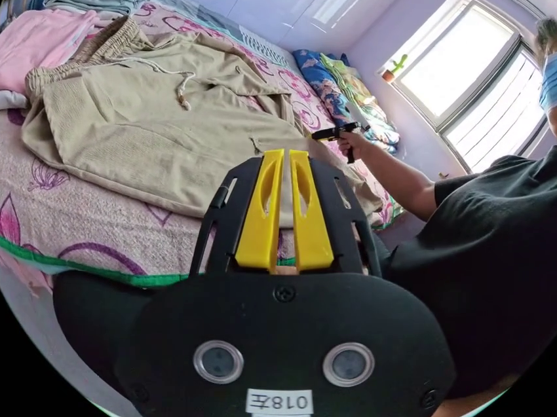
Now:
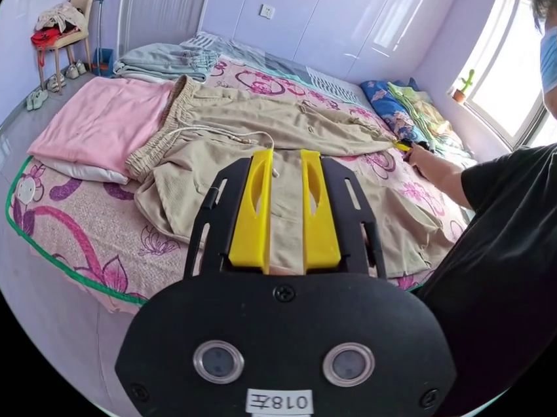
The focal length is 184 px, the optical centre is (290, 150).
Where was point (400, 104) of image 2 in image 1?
[330, 73]
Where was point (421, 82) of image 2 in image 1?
[352, 58]
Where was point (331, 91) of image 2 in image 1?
[261, 52]
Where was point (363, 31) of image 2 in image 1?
[305, 0]
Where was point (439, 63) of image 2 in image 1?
[373, 44]
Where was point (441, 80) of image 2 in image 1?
[372, 60]
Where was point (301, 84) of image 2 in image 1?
[230, 38]
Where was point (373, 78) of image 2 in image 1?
[306, 48]
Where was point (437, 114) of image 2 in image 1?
[364, 89]
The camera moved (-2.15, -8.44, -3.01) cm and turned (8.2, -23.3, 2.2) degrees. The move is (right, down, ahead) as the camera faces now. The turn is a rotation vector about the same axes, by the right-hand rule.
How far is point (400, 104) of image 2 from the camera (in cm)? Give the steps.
Match in image 1: (330, 73)
Lens distortion: too large to triangulate
Depth ≈ 118.3 cm
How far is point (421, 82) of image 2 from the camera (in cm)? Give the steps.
Match in image 1: (352, 58)
Lens distortion: too large to triangulate
Depth ≈ 150.6 cm
